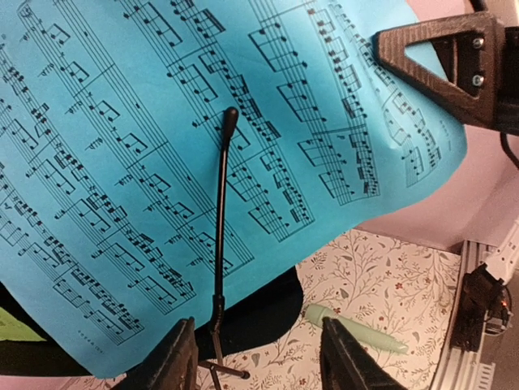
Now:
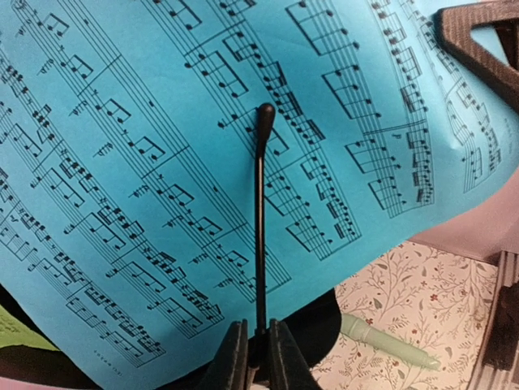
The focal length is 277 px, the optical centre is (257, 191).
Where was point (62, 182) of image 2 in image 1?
[55, 172]
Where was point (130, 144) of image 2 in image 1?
[118, 139]
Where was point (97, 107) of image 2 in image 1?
[91, 107]
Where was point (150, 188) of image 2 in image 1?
[133, 177]
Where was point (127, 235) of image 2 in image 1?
[112, 218]
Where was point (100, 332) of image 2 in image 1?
[84, 312]
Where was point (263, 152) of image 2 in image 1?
[227, 146]
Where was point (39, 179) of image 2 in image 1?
[34, 169]
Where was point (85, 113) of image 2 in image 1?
[80, 112]
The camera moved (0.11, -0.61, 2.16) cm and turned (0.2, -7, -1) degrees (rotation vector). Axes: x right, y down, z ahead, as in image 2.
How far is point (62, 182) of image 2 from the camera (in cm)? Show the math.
Match in image 1: (55, 172)
Lens distortion: too large to triangulate
Estimated depth: about 9.7 cm
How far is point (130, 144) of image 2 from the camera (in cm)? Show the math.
Match in image 1: (118, 139)
Lens distortion: too large to triangulate
Estimated depth: about 9.4 cm
